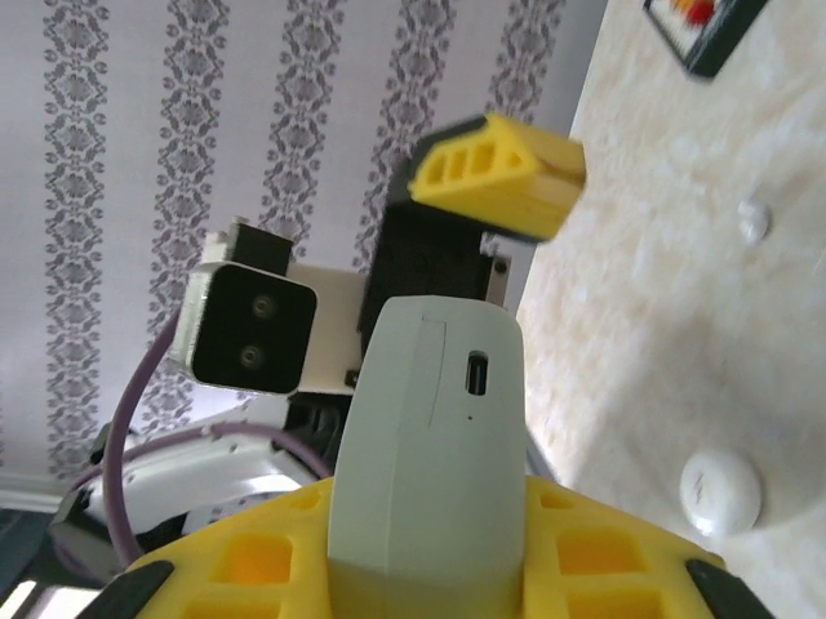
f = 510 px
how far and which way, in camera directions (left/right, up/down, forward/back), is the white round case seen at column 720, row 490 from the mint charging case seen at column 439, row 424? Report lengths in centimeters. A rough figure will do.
Right 17 cm, down 8 cm, forward 21 cm.

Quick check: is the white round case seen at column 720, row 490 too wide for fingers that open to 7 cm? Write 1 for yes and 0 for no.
0

